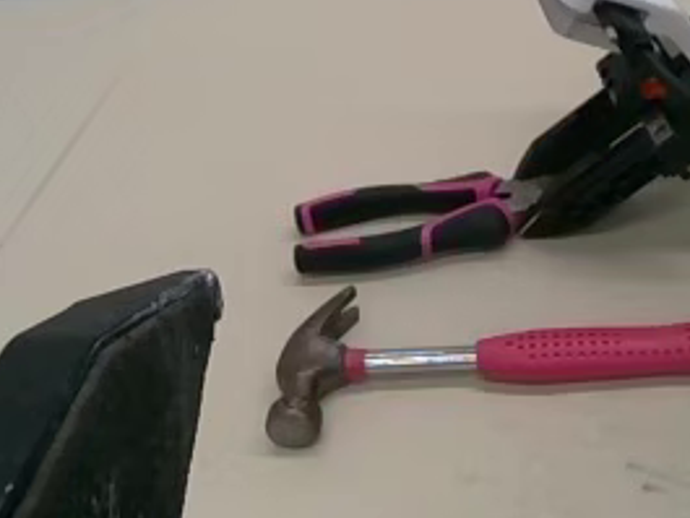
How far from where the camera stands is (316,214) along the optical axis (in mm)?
462

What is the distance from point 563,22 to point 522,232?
0.336 ft

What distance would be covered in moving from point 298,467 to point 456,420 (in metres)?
0.060

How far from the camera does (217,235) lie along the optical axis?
0.500 m

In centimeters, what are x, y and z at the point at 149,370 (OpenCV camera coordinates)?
(-1.5, 0.9, 8.3)

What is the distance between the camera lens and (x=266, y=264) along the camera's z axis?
1.563ft

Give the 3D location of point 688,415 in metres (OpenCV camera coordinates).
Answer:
(0.125, 0.058, 0.362)

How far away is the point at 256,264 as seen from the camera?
0.478 m

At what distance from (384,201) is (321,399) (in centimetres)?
10.2

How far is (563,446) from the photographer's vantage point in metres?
0.363

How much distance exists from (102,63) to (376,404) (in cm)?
35.8

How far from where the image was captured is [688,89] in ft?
1.243

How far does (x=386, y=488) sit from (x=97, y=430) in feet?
0.991

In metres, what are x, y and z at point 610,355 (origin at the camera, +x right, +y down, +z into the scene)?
(0.099, 0.036, 0.374)

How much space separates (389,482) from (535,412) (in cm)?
6.0

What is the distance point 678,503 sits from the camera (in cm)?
33.5

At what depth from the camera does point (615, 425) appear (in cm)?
36.5

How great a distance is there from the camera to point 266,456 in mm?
388
